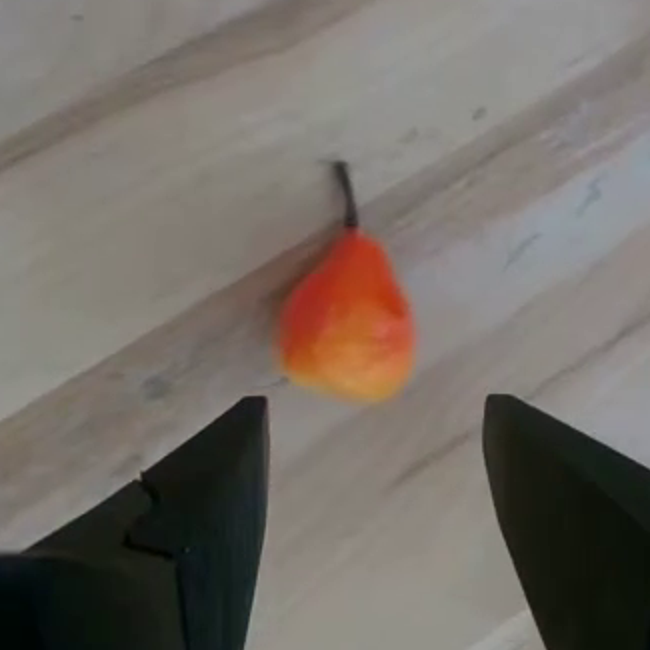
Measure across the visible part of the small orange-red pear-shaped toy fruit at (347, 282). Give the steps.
Real size: about 5.2 cm
Opposite edges: (347, 165), (347, 399)
Apparent size = 399 - 165 = 234 px
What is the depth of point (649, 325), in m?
0.19
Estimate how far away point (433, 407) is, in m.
0.17
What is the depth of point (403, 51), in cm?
14.0
